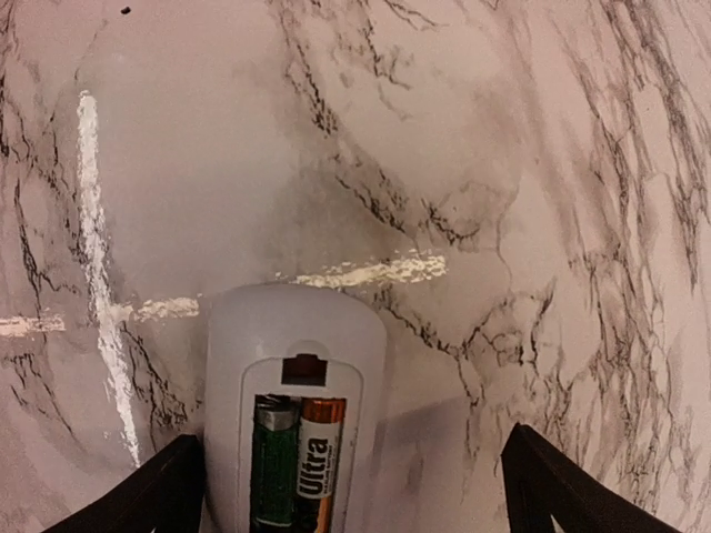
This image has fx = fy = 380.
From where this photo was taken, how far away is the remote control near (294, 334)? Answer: 0.083 m
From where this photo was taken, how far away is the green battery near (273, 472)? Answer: 0.080 m
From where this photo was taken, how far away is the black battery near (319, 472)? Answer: 0.083 m
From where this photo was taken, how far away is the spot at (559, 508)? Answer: 0.063 m
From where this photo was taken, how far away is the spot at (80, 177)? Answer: 0.088 m
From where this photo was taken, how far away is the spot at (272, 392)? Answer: 0.082 m
